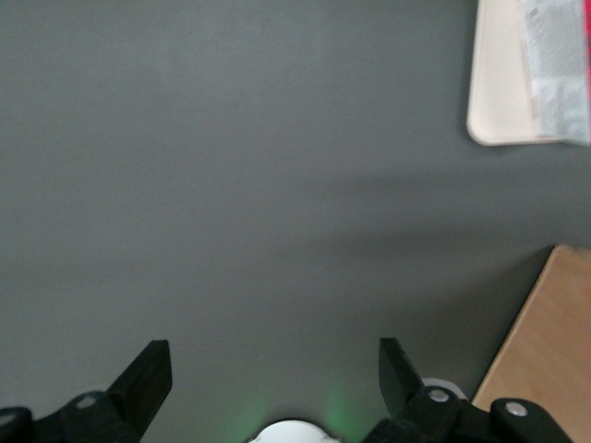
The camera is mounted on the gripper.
Need depth of point (29, 216) from the camera. Answer in centimeters. Tell me briefly.
Point (29, 216) sits about 55.3 cm away.
Need depth of point (230, 332) from the camera. Answer in centimeters. Tell me briefly.
Point (230, 332) sits about 61.0 cm away.
Need depth of point (328, 69) from the camera. Answer in centimeters. Tell me briefly.
Point (328, 69) sits about 46.3 cm away.
Need depth of point (354, 413) from the camera. Answer in centimeters. Tell me briefly.
Point (354, 413) sits about 65.9 cm away.
Need depth of point (199, 119) from the camera. Answer in centimeters. Tell me briefly.
Point (199, 119) sits about 49.2 cm away.
Need depth of point (263, 270) from the camera. Answer in centimeters. Tell me briefly.
Point (263, 270) sits about 56.7 cm away.
Distance of point (424, 425) from the lens? Answer in centimeters. Tell me briefly.
8.9 cm.
Roughly how far is point (354, 413) from point (328, 69) in the actual scene? Answer in centimeters. Tell me briefly.
Roughly 58.8 cm in a straight line.
